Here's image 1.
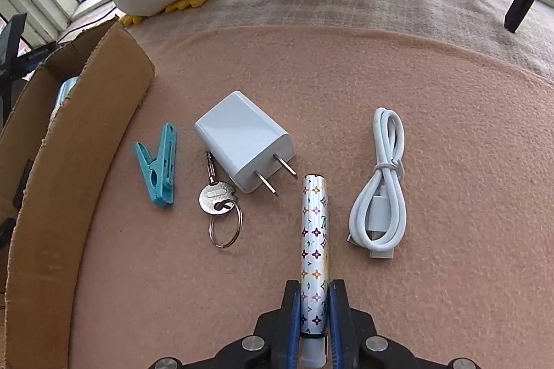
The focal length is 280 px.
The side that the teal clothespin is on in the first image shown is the left.
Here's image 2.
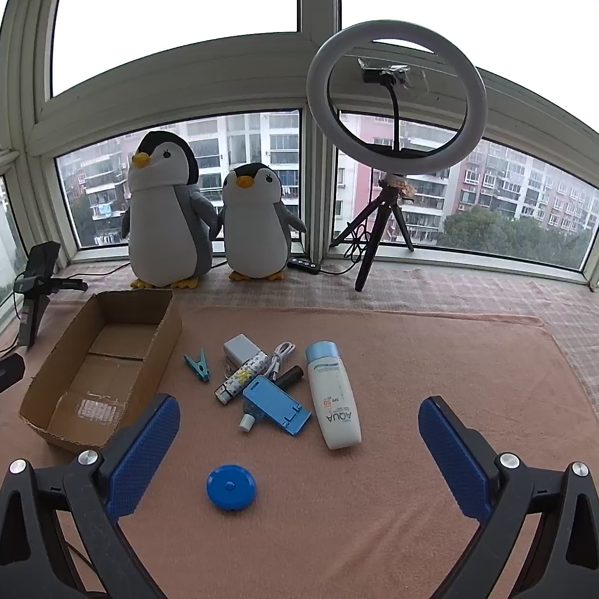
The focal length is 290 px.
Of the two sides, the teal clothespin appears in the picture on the left.
